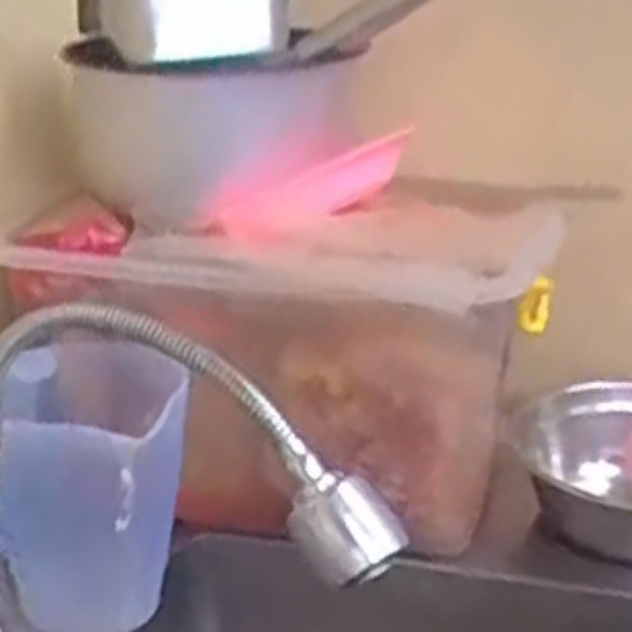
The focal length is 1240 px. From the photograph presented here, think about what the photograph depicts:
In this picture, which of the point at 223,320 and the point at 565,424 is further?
the point at 565,424

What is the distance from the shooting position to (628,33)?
708mm

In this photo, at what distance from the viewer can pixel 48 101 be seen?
0.934 meters

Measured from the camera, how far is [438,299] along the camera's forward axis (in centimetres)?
82.7

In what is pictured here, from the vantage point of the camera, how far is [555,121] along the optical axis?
918 millimetres

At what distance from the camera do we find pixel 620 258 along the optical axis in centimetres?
105.7

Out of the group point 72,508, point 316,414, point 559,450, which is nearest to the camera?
point 72,508

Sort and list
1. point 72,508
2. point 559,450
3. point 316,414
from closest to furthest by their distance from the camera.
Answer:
point 72,508, point 316,414, point 559,450

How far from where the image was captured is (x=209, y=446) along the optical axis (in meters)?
0.914

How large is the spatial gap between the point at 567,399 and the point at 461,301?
0.879ft

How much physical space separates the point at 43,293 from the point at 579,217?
0.416 m

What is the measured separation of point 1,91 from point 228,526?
370 millimetres

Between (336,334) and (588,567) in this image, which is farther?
(588,567)

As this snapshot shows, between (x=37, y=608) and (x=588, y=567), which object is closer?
(x=37, y=608)

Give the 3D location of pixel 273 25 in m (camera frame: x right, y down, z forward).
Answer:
(-0.034, -0.215, 0.962)

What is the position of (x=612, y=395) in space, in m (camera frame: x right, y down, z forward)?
(0.246, 0.068, 1.075)

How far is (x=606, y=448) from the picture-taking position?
1.053 metres

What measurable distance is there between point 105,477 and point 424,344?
0.231 metres

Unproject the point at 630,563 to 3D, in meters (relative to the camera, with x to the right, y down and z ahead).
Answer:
(0.238, 0.188, 0.960)

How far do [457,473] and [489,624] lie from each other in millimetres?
175

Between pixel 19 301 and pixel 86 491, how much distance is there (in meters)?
0.209

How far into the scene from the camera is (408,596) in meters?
1.042

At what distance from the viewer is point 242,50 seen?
980 mm
